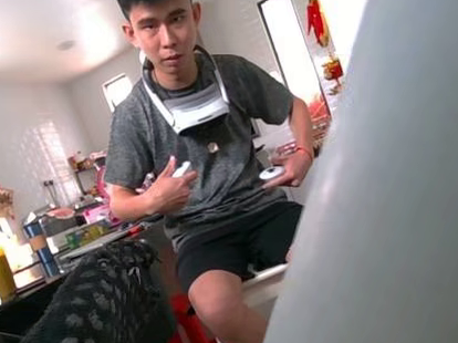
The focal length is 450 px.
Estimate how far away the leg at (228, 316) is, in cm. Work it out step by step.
Actual span ≈ 8.9 cm
Opposite edges: (209, 328), (246, 306)
Span in the image = √((246 - 209)² + (328 - 306)²) = 43 px
Distance from the camera = focal length × actual span / span in the image = 450 × 8.9 / 43 = 93.1 cm
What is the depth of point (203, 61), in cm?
102.2
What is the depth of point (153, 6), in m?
0.929
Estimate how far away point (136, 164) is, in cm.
103.2
